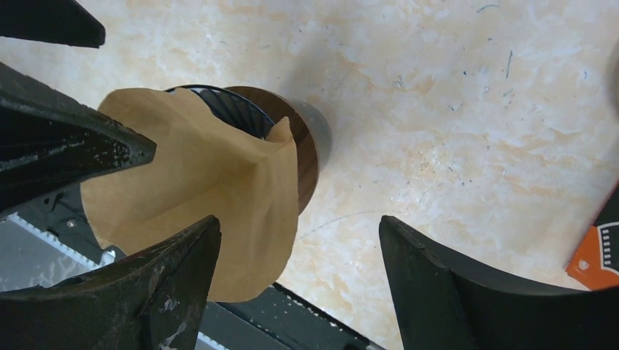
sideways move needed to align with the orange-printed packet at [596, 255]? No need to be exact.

11 inches right

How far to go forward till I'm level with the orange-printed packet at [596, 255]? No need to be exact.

2 inches

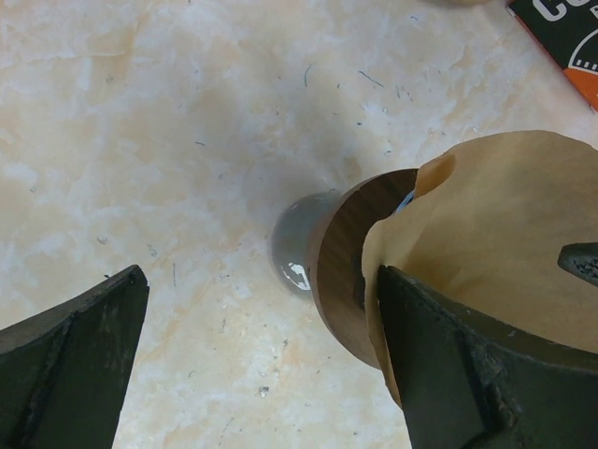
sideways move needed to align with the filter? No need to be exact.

3 inches right

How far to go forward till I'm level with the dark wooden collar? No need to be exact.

1 inch

